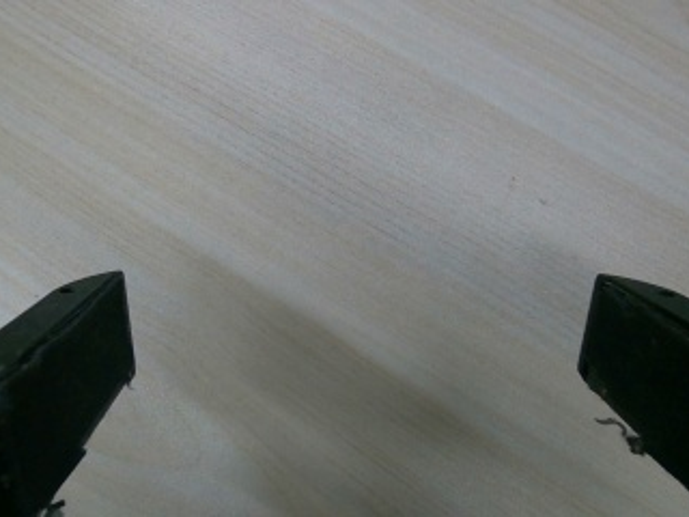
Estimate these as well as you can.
* **viewer distance to point column 85, row 494 (centimeters):** 12.1
* **viewer distance to point column 304, row 373 (centimeters):** 12.8
* **viewer distance to point column 242, row 319 (centimeters):** 12.9
* **viewer distance to point column 255, row 98 (centimeters):** 13.9
* **viewer distance to point column 358, row 253 (centimeters):** 13.3
